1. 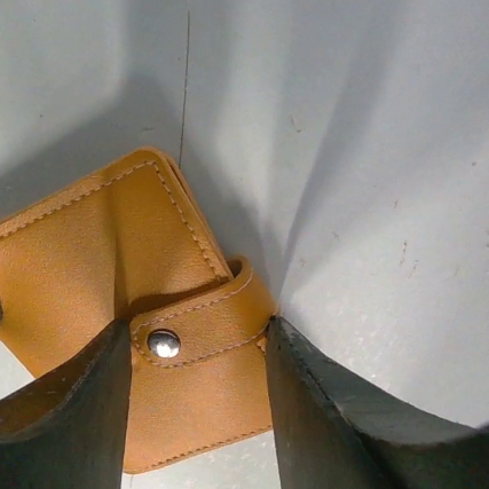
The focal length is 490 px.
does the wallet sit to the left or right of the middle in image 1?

left

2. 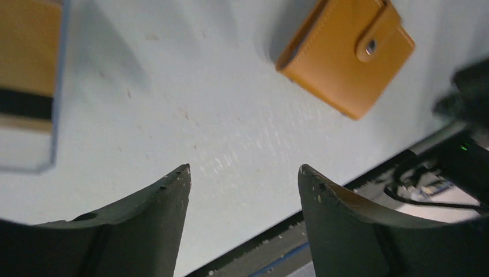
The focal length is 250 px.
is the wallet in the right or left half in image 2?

right

